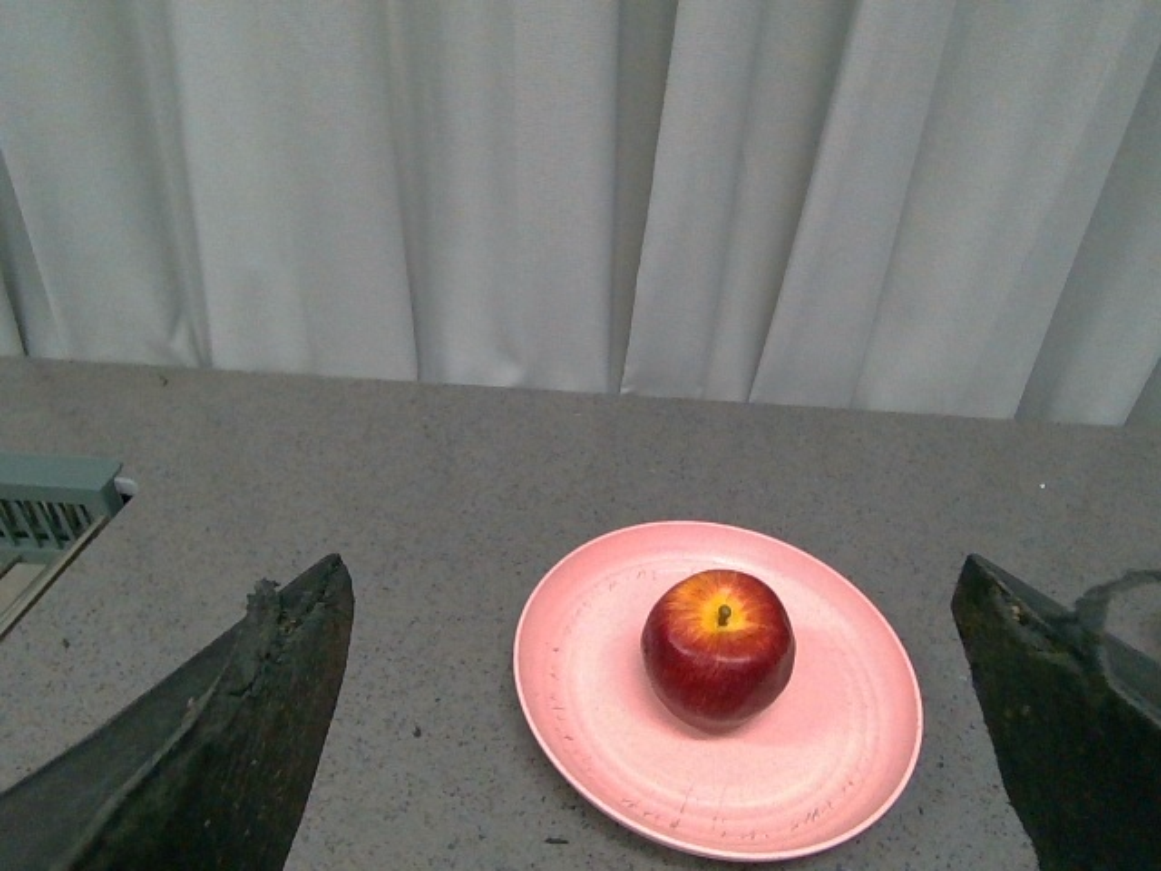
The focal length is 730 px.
Operator: If I'm looking through this camera, how far away is the apple, in cm? Reply in plain English.
Robot: The camera's distance to the apple comes out to 36.1 cm.
Operator: If I'm looking through this camera, how far away is the plate, in cm? Reply in plain English.
Robot: The camera's distance to the plate comes out to 39.3 cm.
Operator: Measure the width of the apple from the image. (Unit: cm) Reply in plain English.
Robot: Measured across, the apple comes to 8.0 cm.
